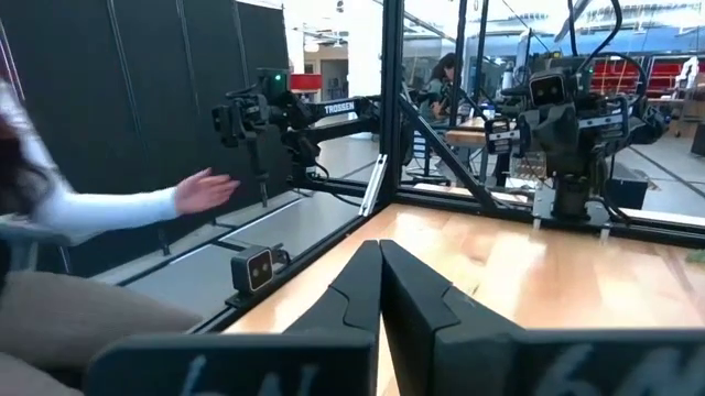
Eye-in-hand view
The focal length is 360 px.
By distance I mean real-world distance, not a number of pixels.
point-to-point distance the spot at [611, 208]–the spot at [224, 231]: 226.6 centimetres.
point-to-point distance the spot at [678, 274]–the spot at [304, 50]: 364.2 centimetres.
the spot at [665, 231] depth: 61.0 centimetres.
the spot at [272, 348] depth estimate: 3.5 centimetres.
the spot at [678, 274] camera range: 49.8 centimetres.
